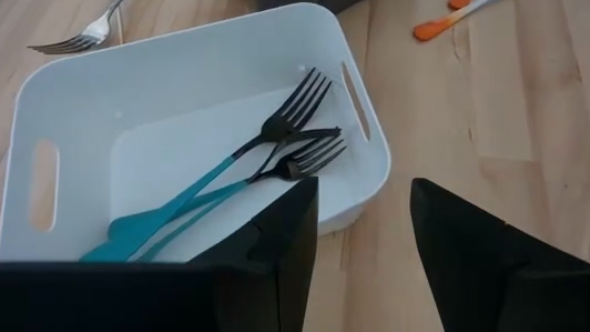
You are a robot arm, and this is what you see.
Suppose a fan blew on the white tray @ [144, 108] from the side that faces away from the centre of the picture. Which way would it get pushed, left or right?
right
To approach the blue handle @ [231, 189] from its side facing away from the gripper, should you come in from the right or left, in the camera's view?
left
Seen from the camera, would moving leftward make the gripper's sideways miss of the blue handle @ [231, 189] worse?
no
